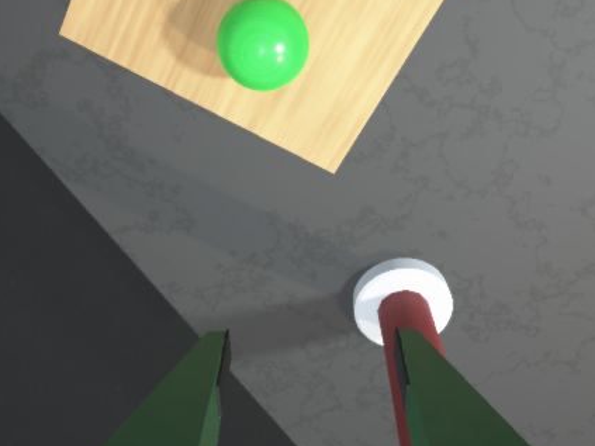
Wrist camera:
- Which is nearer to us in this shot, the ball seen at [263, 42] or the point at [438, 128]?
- Going with the ball seen at [263, 42].
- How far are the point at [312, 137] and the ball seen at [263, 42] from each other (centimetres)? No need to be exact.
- roughly 12 centimetres
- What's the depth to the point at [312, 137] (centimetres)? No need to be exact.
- About 50 centimetres.
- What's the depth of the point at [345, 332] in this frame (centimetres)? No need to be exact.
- The camera is 60 centimetres from the point at [345, 332].
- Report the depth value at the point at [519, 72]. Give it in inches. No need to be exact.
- Around 19 inches.
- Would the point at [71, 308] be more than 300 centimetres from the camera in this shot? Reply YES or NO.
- NO
